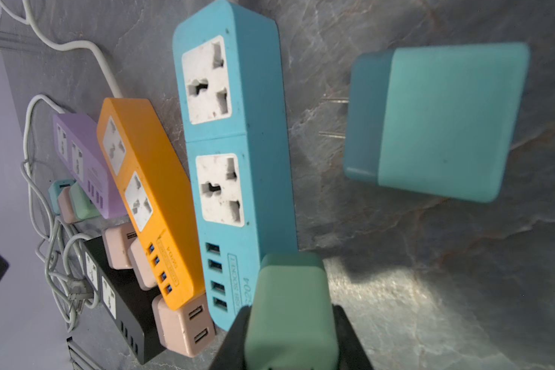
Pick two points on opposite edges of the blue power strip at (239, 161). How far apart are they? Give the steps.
Actual size ~ 5.6 cm
Endpoints: (189, 169), (288, 155)
Apparent size = sqrt((288 - 189)**2 + (169 - 155)**2) = 100 px
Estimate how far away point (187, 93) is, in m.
0.13
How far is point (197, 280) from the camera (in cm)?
16.3
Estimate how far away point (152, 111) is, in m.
0.21
